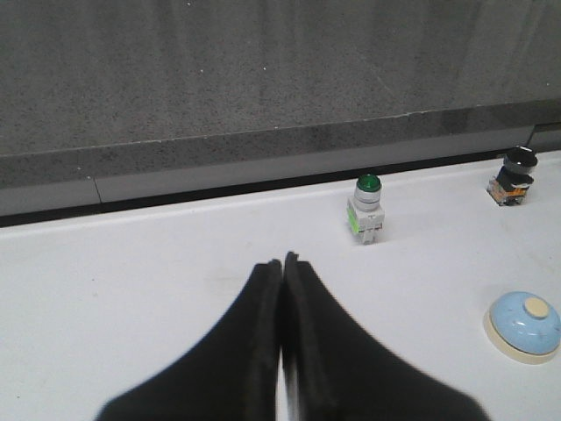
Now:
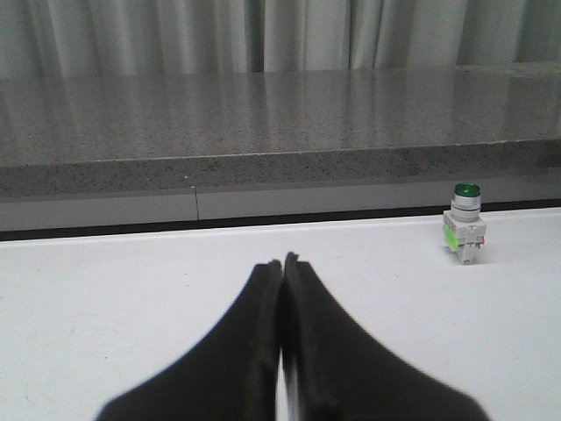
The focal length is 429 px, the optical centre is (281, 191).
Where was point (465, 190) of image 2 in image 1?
[367, 186]
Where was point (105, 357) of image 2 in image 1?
[16, 394]
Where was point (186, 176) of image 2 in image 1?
[79, 168]
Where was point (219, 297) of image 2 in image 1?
[129, 307]
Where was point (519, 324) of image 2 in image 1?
[404, 313]
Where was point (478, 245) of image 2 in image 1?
[377, 229]
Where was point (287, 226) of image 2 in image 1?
[198, 205]
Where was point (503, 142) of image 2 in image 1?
[408, 115]
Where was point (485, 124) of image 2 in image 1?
[394, 85]
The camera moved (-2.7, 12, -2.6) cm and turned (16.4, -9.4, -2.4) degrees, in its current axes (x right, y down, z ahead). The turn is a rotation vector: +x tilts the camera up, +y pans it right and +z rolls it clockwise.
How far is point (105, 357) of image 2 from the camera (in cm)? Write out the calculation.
Match in image 1: (16, 394)
Lens distortion: small
Without the rotation = (16, 394) rotated by (-16.4, 9.4, 2.4) degrees = (55, 531)
Disparity in y = 531 - 357 = 174 px
Pixels from centre = 531 - 191 = 340 px
Depth = (focal length · move down - pixels from centre · move ahead) / disparity = (429 · 12 - 340 · (-2.6)) / 174 = (5148 - (-884)) / 174 = 6032 / 174 = 34.7 cm
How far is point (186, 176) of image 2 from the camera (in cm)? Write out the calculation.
Match in image 1: (79, 168)
Lens distortion: small
Without the rotation = (79, 168) rotated by (-16.4, 9.4, 2.4) degrees = (155, 284)
Disparity in y = 284 - 176 = 108 px
Pixels from centre = 284 - 191 = 93 px
Depth = (focal length · move down - pixels from centre · move ahead) / disparity = (429 · 12 - 93 · (-2.6)) / 108 = (5148 - (-241.8)) / 108 = 5389.8 / 108 = 49.9 cm
